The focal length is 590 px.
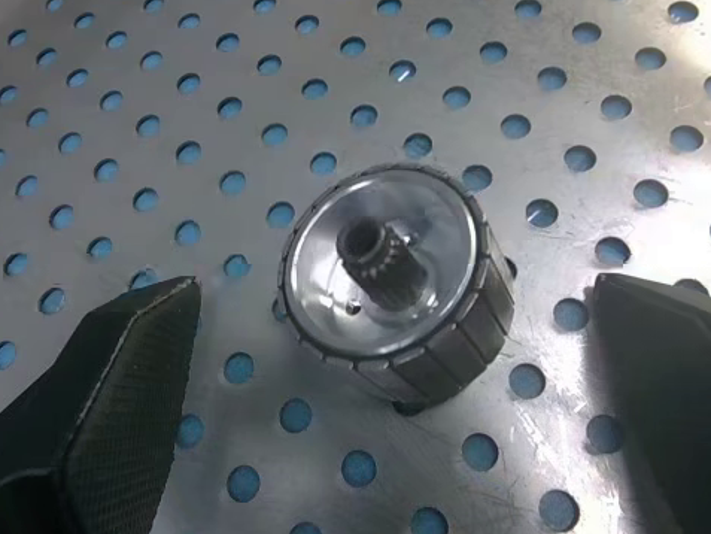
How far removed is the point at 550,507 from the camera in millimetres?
96

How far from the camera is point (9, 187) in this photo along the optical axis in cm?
14.5

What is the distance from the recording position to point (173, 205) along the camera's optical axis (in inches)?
5.24

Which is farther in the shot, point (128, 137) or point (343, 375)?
point (128, 137)

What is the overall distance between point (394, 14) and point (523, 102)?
0.043 meters

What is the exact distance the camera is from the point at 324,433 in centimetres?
10.6

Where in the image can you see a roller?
(397,284)

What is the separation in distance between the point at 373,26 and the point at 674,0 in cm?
6.9

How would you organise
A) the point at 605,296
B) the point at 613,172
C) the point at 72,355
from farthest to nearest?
1. the point at 613,172
2. the point at 605,296
3. the point at 72,355

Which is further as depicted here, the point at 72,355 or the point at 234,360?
the point at 234,360

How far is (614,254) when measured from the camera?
0.111m

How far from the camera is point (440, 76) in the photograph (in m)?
0.135

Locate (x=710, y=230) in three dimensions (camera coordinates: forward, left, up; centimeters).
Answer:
(11.0, -6.6, 0.7)

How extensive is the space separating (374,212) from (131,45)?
106mm

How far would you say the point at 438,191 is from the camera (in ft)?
0.297

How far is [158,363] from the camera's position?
84 mm

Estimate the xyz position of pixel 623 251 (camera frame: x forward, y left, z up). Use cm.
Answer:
(11.1, -5.0, 0.3)

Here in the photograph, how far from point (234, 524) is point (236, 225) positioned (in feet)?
0.195
